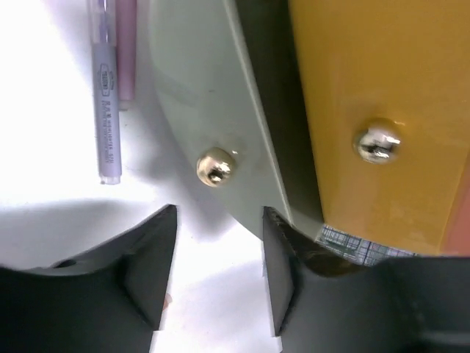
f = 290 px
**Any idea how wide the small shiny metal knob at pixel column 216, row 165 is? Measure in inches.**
approximately 0.9 in

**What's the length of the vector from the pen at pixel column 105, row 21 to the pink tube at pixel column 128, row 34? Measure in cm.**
approximately 1.4 cm

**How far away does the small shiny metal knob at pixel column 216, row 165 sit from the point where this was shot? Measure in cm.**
approximately 16.8 cm

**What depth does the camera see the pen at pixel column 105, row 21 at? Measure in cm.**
approximately 15.9 cm

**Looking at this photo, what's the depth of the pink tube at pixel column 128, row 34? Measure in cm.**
approximately 16.8 cm

